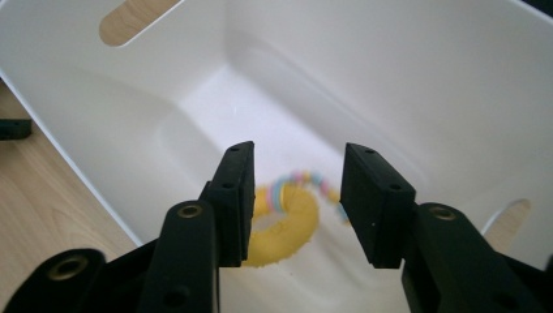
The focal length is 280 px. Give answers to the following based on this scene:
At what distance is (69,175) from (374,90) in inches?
11.25

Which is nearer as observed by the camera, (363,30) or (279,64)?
(363,30)

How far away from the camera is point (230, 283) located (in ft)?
0.75

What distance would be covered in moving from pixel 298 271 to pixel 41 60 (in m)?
0.23

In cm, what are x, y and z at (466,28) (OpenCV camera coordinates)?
(10.4, -7.0, 15.4)

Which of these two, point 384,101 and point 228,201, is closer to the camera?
point 228,201

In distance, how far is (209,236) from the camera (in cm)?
6.1

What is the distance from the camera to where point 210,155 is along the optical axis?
0.27 m

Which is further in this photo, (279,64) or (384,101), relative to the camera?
(279,64)

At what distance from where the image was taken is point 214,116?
0.908ft

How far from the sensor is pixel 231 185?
0.253ft

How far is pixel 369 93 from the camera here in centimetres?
24.0

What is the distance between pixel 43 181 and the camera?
0.26 metres

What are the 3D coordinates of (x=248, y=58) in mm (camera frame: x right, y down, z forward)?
(-28, -100, 287)

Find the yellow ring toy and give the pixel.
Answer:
(287, 226)

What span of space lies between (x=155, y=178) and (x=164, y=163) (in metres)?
0.01

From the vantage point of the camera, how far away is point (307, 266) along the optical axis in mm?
234

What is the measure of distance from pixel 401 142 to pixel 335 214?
0.280 ft
